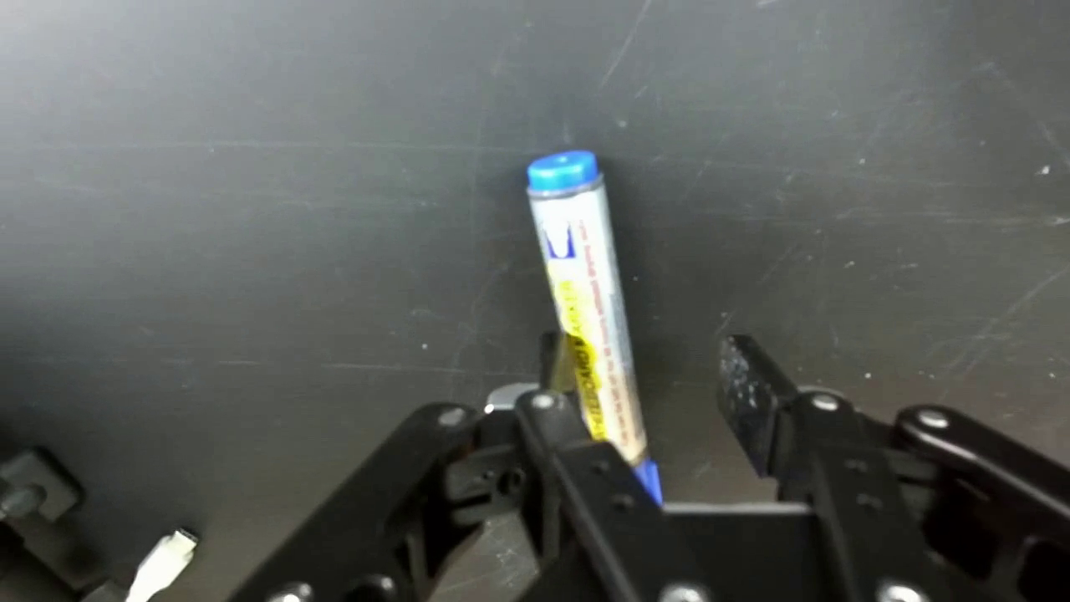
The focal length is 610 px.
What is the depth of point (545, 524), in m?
0.108
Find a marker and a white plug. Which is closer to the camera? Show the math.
Marker: at (590, 309), depth ≈ 16.1 cm
White plug: at (163, 565), depth ≈ 21.1 cm
Depths: 16.1 < 21.1
Closer to the camera: marker
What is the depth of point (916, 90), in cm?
15.5
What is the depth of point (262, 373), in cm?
18.6
